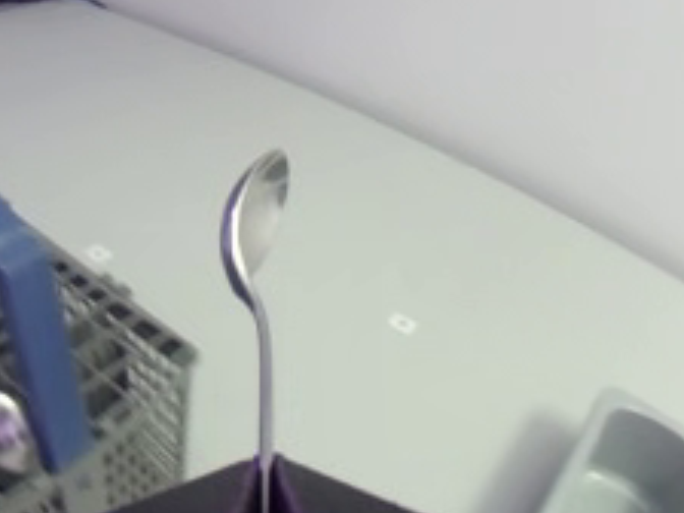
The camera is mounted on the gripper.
Query: From this vantage point, how far off is pixel (444,62)?
Result: 27.5 inches
Query: How far is pixel (447,340) from me, looking through this camera?
Result: 19.7 inches
Query: Which of pixel (32,496) or pixel (166,374) is the shorter distance from the camera?
Result: pixel (32,496)
Query: How far is pixel (444,62) from pixel (166,374)?
Result: 20.7 inches
Query: Is the separation between pixel (676,53) and the camera under 40 inches?
Result: yes
Query: Which is nearer to the camera, would you say: pixel (242,154) or pixel (300,380)?
Result: pixel (300,380)
Query: dist pixel (300,380) to pixel (242,154)?
Result: 11.4 inches
